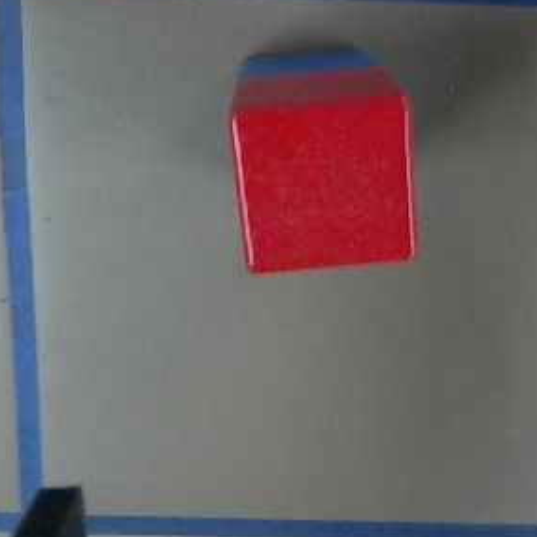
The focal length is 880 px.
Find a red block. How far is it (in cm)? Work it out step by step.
Position in the image: (322, 121)
Edge pixels: (235, 166), (410, 154)
Span in pixels = √((410 − 235)² + (166 − 154)²) = 175 px
True span ≈ 4.9 cm
Depth = focal length × true span ÷ span in pixels = 880 × 4.9 ÷ 175 = 24.6 cm
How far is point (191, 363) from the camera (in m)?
0.365
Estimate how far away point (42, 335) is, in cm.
35.9
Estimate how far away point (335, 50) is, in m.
0.325
